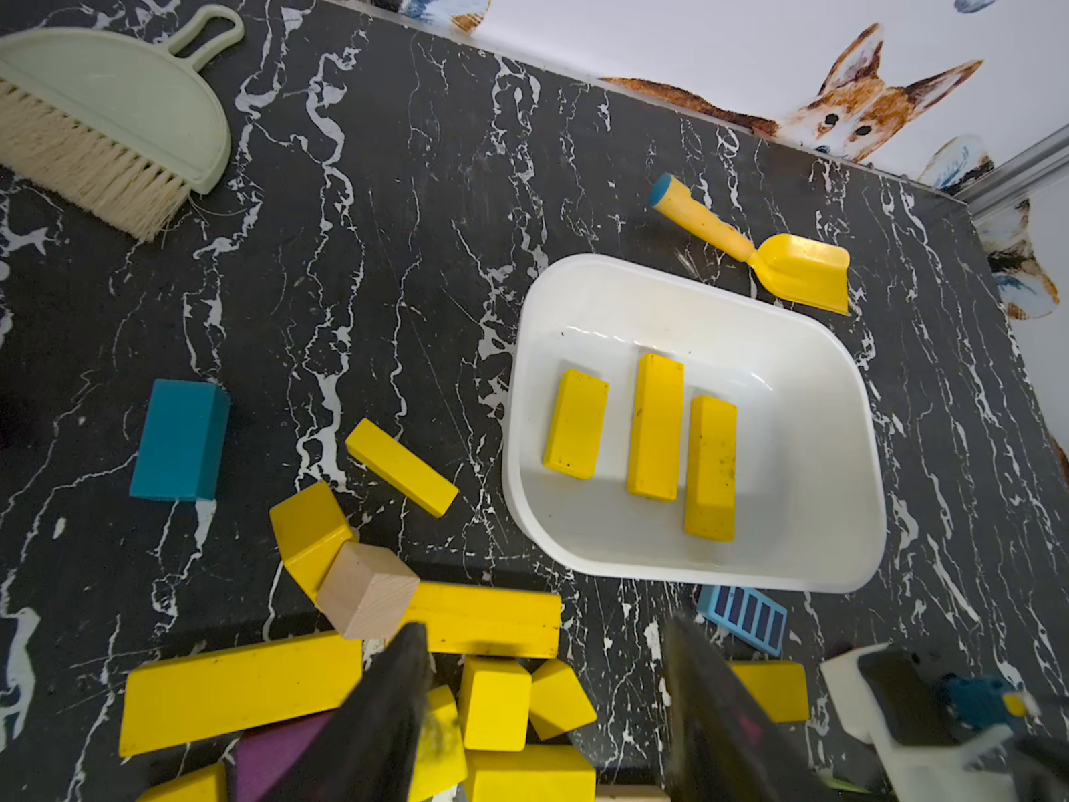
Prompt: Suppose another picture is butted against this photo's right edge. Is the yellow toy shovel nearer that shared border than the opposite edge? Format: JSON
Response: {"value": "yes"}

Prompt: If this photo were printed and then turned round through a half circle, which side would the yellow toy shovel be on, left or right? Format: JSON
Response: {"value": "left"}

